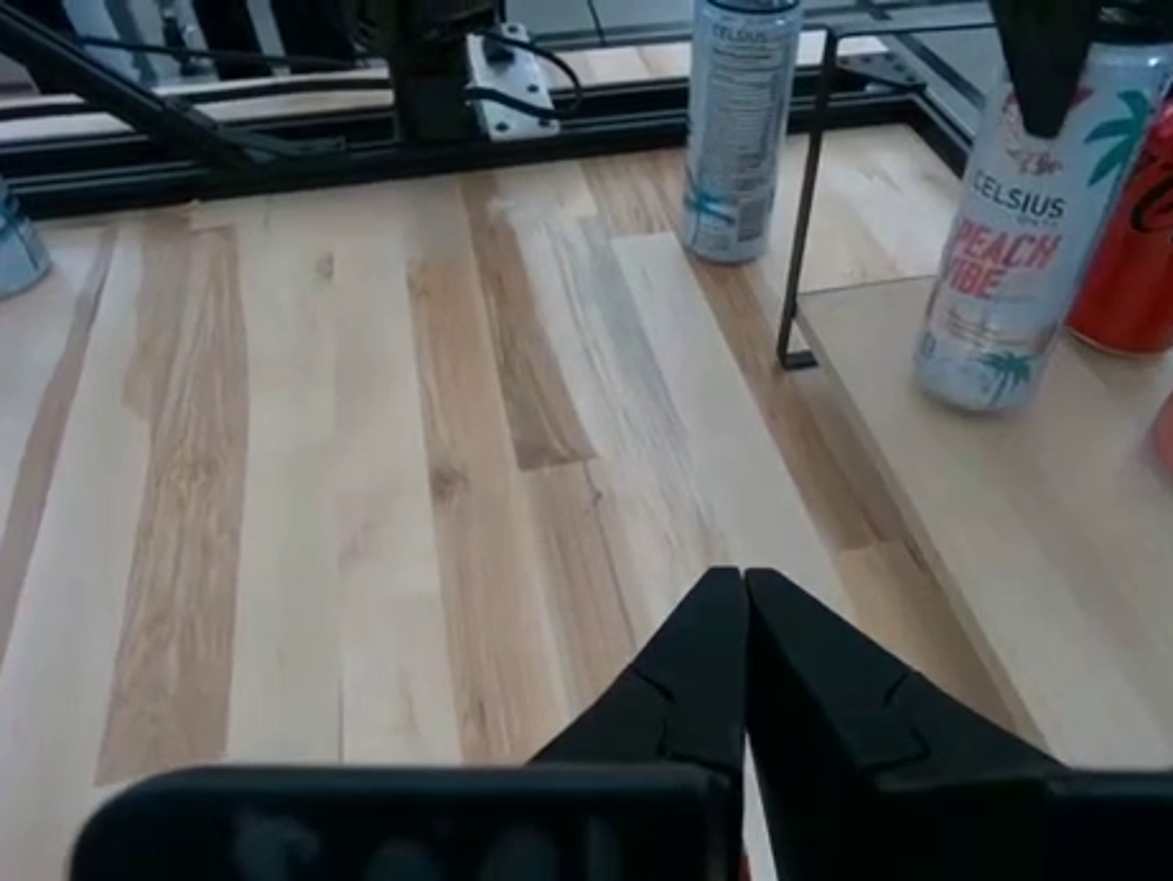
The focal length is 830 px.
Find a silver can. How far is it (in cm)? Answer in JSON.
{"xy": [1044, 187], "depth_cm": 30.1}
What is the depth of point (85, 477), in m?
0.398
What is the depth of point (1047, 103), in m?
0.278
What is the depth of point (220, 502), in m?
0.390
